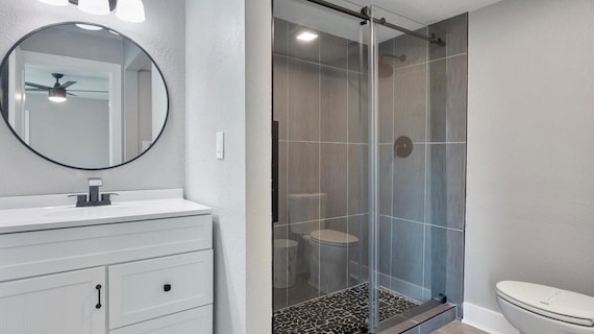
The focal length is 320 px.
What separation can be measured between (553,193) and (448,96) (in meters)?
0.91

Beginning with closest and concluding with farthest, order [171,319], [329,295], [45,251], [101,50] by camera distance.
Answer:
[45,251] → [171,319] → [101,50] → [329,295]

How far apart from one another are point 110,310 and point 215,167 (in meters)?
0.75

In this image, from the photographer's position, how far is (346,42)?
2.08 meters

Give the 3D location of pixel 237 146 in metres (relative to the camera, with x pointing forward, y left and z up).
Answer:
(1.41, 0.26, 0.09)

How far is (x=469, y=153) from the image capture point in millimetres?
2287

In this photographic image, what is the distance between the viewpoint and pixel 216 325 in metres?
1.65

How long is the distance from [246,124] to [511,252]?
74.5 inches

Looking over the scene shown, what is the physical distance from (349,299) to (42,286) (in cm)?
164

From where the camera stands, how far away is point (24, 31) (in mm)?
1587

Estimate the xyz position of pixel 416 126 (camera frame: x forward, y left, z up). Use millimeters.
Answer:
(2339, -866, 292)

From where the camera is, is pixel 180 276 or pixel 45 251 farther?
pixel 180 276

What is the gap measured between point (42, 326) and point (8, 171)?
787mm

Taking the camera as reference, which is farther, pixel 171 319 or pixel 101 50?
pixel 101 50

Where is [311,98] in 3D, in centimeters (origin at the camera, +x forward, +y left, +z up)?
(209, -9, 44)

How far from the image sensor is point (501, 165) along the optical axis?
6.94 ft

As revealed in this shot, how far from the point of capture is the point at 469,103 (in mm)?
2277

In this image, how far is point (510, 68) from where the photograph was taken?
2.05 m

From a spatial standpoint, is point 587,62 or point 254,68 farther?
point 587,62

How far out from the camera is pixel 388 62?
2.17m

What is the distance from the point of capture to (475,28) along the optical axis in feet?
7.29

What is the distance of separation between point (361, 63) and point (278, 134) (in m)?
0.72

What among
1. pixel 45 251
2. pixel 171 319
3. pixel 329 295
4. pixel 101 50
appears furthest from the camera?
pixel 329 295
